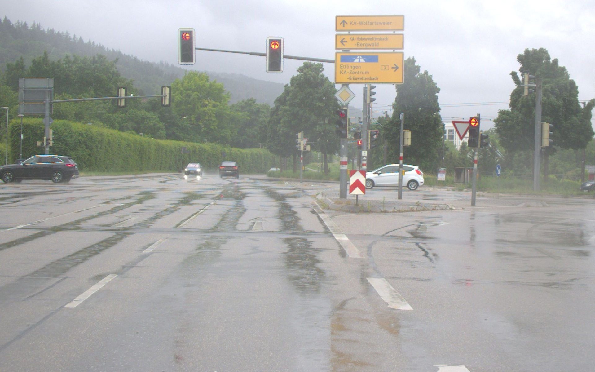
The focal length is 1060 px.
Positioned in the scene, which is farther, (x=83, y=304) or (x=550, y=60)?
(x=550, y=60)

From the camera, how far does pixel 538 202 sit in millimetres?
40956

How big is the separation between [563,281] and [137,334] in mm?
7473

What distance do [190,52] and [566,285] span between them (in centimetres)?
2764

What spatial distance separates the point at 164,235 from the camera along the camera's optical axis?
67.9 ft

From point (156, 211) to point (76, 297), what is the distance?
669 inches

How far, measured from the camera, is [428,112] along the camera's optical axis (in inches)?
3081

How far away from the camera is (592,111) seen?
71920 mm

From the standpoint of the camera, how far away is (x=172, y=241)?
1903 centimetres

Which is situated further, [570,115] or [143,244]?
[570,115]

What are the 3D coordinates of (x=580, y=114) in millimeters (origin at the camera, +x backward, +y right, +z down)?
(-71939, 19336, -4534)

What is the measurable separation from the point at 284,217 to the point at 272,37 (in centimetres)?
675

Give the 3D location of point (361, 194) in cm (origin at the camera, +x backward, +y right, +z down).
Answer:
(-3304, 205, 37)

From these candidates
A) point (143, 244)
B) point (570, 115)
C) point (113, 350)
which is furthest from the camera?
point (570, 115)

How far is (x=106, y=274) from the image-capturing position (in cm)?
1380

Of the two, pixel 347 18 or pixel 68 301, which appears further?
pixel 347 18

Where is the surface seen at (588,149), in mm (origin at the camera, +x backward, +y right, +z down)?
(-72082, 19878, -2220)

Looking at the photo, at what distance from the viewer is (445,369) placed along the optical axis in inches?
321

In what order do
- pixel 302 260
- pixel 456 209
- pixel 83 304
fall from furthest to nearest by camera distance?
pixel 456 209 > pixel 302 260 > pixel 83 304

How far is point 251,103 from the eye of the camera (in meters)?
40.1

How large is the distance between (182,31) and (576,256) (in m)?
23.9

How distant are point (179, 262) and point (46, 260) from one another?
6.21 feet

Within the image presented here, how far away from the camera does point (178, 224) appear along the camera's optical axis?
23.5m
